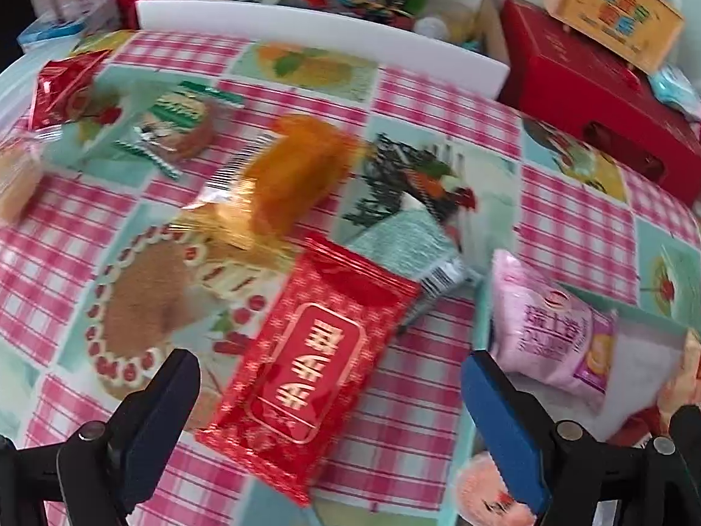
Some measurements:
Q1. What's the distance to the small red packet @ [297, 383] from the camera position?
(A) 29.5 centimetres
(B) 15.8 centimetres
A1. B

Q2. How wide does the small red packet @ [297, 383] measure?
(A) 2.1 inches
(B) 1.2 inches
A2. A

